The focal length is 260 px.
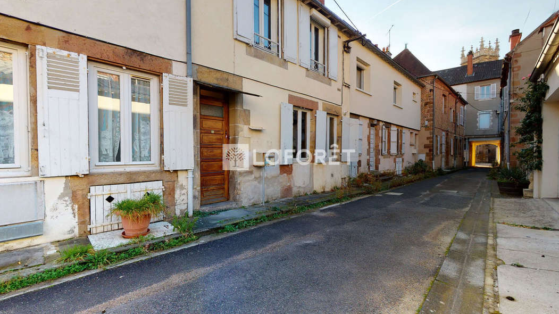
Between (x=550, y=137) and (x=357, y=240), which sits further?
(x=550, y=137)

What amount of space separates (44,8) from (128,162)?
2421mm

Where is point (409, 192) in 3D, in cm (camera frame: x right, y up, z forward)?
(471, -127, 910)

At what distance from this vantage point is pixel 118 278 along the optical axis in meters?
2.95

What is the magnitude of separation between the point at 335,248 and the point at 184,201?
121 inches

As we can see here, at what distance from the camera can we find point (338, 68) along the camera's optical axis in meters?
9.12

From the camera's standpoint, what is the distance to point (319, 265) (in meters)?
3.19

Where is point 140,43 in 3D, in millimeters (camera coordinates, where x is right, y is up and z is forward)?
(-2408, 1967, 4562)

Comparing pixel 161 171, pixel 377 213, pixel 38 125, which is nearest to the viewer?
pixel 38 125

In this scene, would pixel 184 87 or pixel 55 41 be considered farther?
pixel 184 87

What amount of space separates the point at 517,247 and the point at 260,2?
7.16 m

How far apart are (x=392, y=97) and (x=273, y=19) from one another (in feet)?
29.5

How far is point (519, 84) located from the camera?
41.7 ft

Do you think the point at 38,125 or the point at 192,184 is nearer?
the point at 38,125

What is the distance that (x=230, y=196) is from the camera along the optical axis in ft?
20.7

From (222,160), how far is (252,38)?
3034 mm

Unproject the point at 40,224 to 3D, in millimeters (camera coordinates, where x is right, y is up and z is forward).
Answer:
(-3287, -935, 3669)

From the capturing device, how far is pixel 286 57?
7.12 metres

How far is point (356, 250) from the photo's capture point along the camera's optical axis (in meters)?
3.69

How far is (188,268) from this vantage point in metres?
3.19

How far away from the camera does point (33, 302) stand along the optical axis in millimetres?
2503

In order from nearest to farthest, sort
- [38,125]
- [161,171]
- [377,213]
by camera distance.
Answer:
[38,125] → [161,171] → [377,213]

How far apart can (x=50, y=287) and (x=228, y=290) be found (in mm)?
1858
